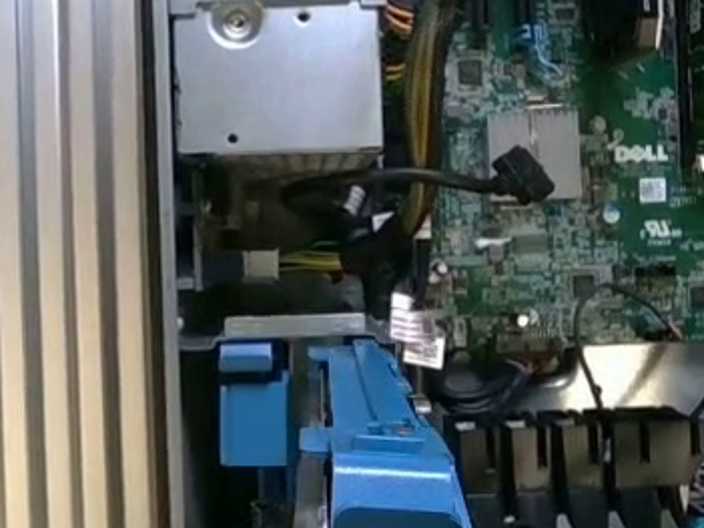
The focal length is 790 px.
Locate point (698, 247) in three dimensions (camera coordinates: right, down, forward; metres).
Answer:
(0.171, -0.008, 0.401)

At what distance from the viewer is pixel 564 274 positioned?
39.7cm

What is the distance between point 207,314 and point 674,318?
24.3cm

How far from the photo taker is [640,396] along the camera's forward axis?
418 mm

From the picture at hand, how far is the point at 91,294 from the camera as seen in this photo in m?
0.405

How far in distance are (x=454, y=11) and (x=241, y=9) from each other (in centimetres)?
10.7

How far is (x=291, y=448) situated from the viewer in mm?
258

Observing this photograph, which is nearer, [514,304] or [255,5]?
[255,5]

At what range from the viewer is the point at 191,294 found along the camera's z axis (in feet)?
0.873

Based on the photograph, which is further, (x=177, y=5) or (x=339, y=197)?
(x=339, y=197)

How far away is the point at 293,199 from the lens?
13.41 inches

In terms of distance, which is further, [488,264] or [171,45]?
[488,264]

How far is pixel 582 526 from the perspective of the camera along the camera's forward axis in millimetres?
319

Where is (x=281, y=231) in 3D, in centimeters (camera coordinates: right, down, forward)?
(-3.4, -1.6, 37.6)

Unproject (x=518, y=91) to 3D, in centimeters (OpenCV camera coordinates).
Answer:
(8.2, -8.6, 39.3)

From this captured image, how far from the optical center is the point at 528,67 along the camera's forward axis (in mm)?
393

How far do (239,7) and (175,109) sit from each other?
0.037 metres

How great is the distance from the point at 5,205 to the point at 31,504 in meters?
0.157

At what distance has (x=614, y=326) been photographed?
40.0 cm

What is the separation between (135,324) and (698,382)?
293 mm

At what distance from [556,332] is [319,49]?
0.217 metres
